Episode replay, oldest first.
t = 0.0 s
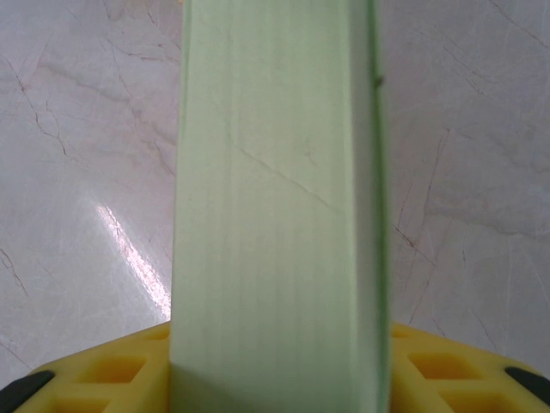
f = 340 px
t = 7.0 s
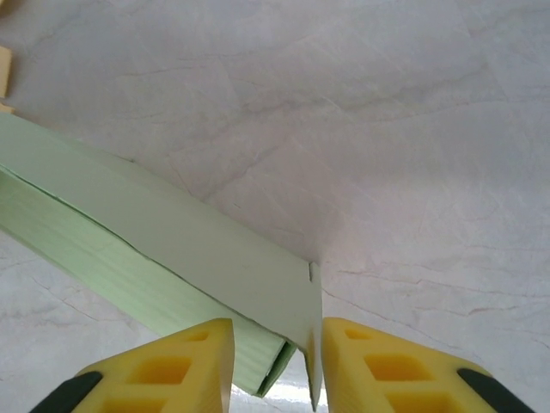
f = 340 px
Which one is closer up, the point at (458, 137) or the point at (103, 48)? the point at (458, 137)
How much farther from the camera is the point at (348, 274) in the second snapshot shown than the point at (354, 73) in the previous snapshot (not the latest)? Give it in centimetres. 14.7cm
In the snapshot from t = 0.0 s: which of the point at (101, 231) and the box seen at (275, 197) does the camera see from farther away the point at (101, 231)
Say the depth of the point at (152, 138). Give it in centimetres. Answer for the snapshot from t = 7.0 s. approx. 23.5cm
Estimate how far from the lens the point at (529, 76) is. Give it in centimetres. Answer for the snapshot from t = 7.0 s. approx. 20.3cm
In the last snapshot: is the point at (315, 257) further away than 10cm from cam yes
